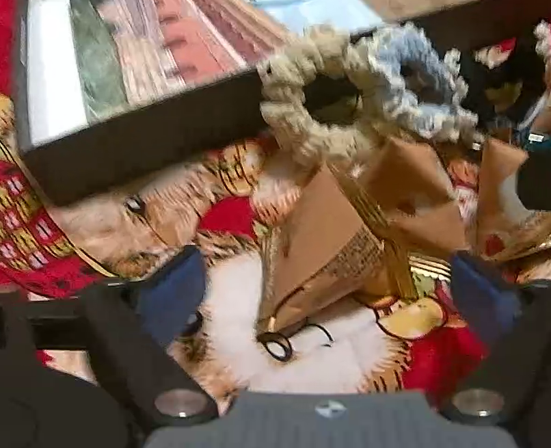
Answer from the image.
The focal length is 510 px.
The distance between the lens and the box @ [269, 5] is 30 cm.
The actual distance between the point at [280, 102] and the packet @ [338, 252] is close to 8 cm.
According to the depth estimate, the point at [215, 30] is 29 cm from the camera.
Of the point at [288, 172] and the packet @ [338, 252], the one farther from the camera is the point at [288, 172].
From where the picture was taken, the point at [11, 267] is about 21 cm away.
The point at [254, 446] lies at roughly 6 cm from the camera.
